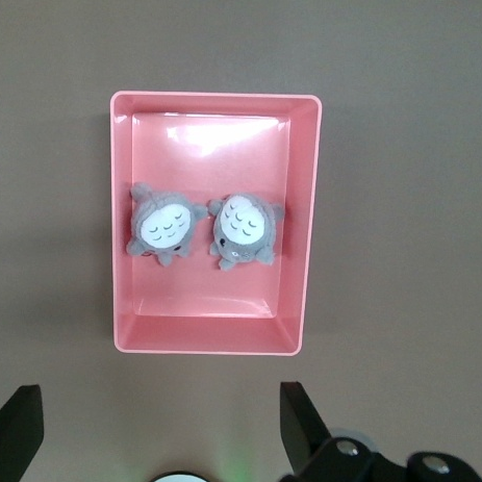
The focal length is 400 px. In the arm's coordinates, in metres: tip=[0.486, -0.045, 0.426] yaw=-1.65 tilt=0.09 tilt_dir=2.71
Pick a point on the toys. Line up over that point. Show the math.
Toys: pixel (161, 224)
Where the gripper would land: (185, 233)
Gap right in the image ~ -0.029 m
Gap up in the image ~ 0.014 m
Image right, in the arm's axes = (cos(yaw), sin(yaw)) = (cos(-1.65), sin(-1.65)) = (-0.079, -0.997)
Image up, in the arm's axes = (-sin(yaw), cos(yaw)) = (0.997, -0.079)
Move = gap right * image right + gap up * image up = -0.029 * (-0.079, -0.997) + 0.014 * (0.997, -0.079) = (0.016, 0.028) m
New position = tip + move = (0.486, -0.045) + (0.016, 0.028) = (0.502, -0.017) m
Length of the move = sqrt(0.016**2 + 0.028**2) = 0.032 m
Lined up before the move (within 0.02 m)? 0.032 >= 0.02, so no
